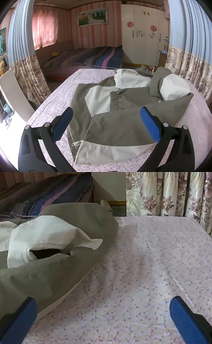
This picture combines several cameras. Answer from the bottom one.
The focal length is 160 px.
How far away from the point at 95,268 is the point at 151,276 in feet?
0.415

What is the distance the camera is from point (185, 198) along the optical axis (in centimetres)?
55.0

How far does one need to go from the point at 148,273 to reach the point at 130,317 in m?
0.117

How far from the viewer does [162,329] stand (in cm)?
23.2

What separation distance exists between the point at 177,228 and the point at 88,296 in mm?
365

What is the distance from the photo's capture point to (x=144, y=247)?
0.412 metres

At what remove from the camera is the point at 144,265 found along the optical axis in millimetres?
359

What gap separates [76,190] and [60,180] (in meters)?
0.952

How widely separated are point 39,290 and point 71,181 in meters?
2.396

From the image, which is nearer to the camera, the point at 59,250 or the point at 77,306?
the point at 59,250

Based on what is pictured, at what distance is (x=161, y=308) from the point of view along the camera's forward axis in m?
0.264

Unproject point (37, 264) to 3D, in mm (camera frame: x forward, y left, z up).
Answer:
(212, 97, -9)

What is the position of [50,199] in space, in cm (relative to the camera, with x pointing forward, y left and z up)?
(152.4, 57.4, 61.2)

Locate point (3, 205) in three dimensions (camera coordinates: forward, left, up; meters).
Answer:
(1.577, 1.233, 0.624)

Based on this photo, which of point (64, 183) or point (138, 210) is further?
point (64, 183)

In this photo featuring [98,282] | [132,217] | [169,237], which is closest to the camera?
[98,282]

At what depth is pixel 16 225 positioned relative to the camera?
1.292ft

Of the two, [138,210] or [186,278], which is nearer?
[186,278]

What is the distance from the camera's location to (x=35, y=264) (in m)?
0.212

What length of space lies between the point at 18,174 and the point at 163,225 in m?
3.678

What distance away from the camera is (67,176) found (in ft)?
8.479

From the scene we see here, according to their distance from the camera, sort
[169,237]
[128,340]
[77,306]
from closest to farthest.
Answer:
[128,340]
[77,306]
[169,237]

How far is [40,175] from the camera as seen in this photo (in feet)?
9.633
